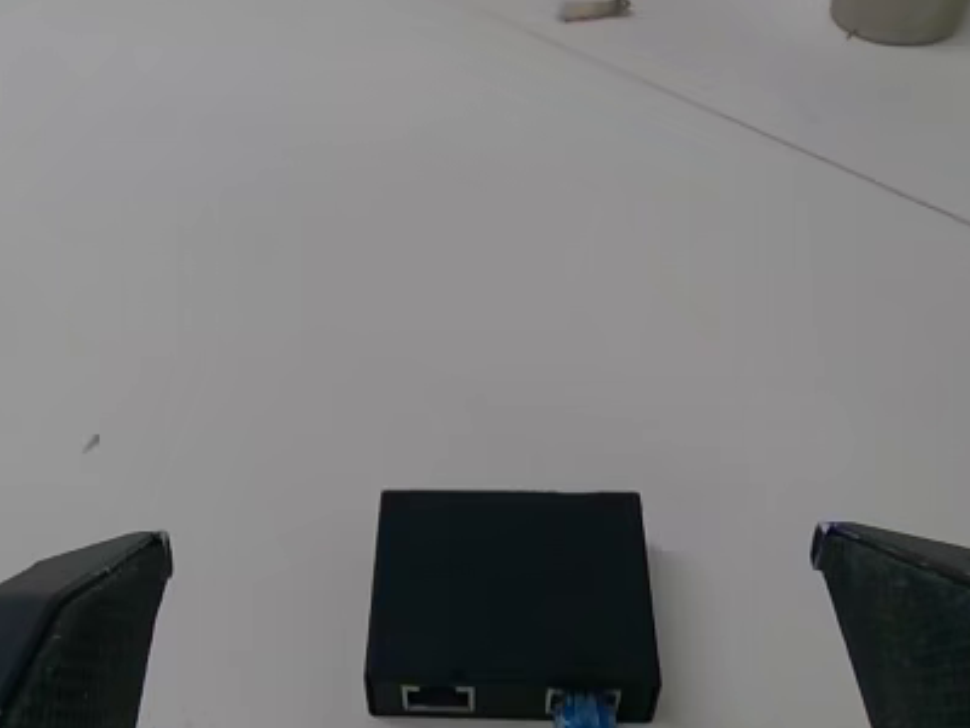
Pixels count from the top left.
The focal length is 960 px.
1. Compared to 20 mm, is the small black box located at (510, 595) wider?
yes
